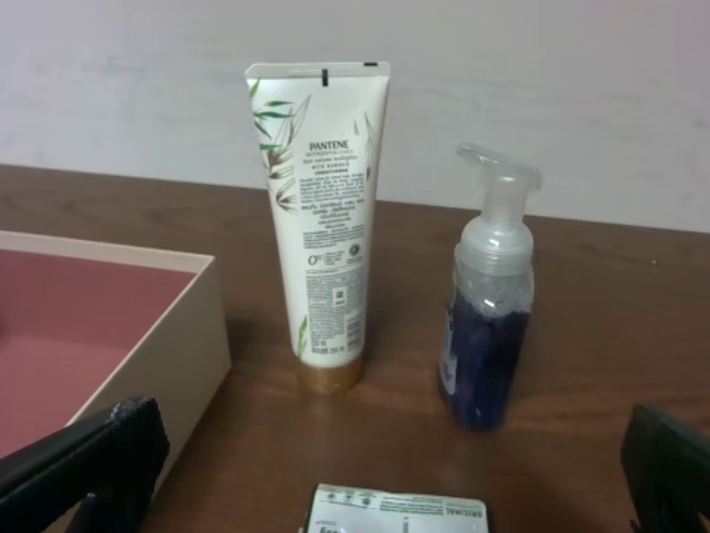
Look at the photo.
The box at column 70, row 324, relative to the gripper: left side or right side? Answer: Left.
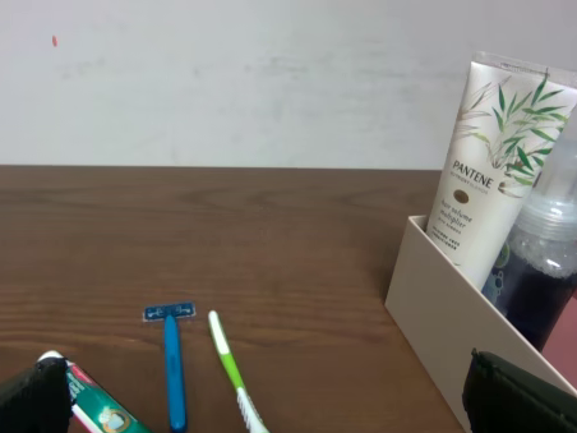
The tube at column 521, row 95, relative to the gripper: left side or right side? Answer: Right.
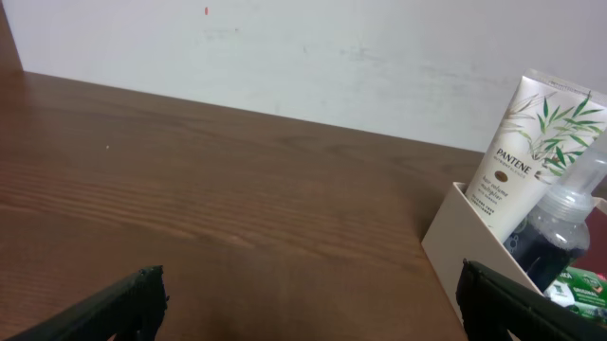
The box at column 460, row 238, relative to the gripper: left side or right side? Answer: Right.
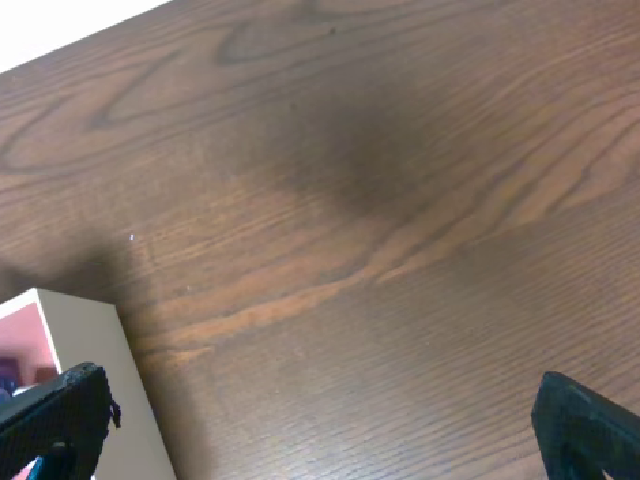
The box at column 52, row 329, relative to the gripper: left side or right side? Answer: Left.
